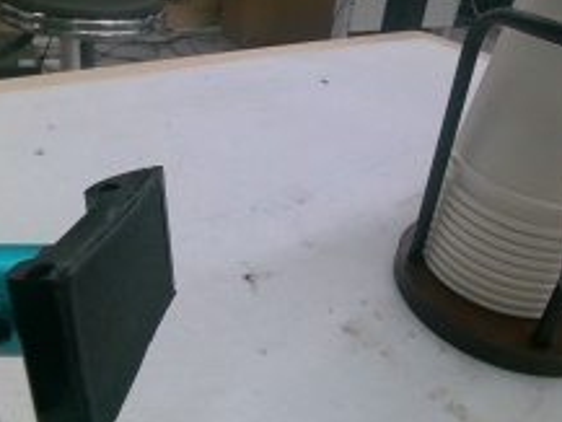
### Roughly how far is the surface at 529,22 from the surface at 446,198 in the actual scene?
approx 0.08 m

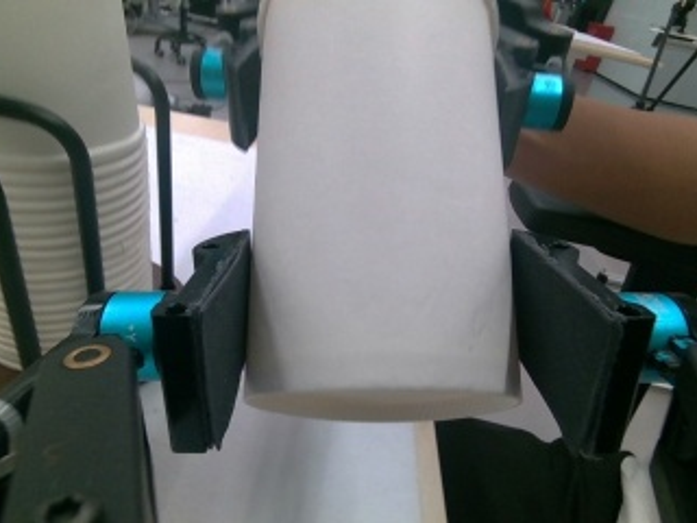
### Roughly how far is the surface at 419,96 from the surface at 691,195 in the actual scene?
approx 0.31 m

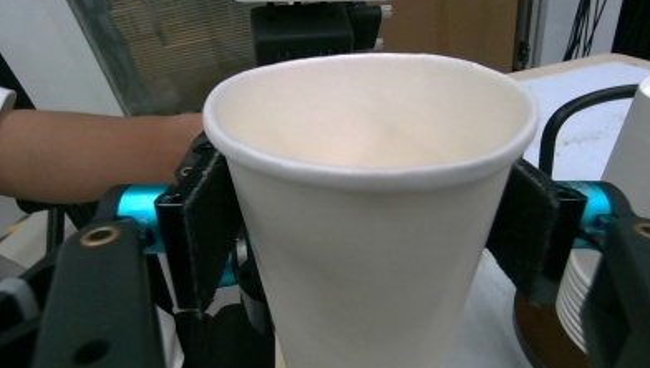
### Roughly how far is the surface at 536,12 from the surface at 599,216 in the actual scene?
approx 2.25 m

